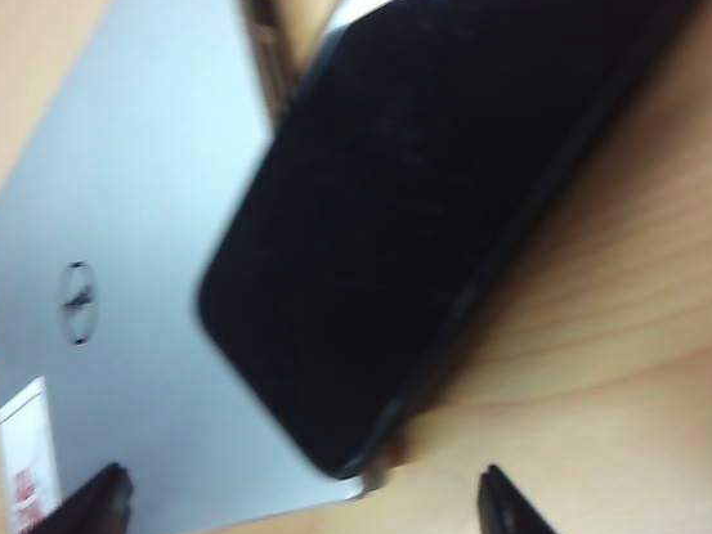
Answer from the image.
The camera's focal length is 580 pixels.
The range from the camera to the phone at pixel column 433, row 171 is 14.2 cm.
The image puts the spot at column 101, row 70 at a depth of 27.1 cm.
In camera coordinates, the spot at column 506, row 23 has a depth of 13.4 cm.
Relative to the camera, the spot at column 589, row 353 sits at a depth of 13.2 cm.
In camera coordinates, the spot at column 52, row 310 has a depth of 31.3 cm.
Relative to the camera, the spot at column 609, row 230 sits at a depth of 12.9 cm.
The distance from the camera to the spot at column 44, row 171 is 32.2 cm.
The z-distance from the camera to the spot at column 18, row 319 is 35.1 cm.
